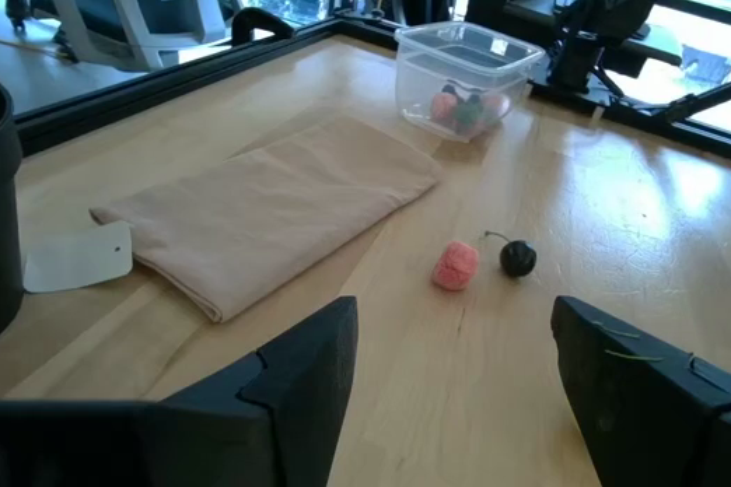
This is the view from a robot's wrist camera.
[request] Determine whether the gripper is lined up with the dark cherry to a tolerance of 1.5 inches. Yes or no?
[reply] No.
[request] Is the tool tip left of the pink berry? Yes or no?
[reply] Yes.
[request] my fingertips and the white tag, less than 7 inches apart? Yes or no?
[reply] No.
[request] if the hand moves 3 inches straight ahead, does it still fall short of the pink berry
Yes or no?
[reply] Yes.
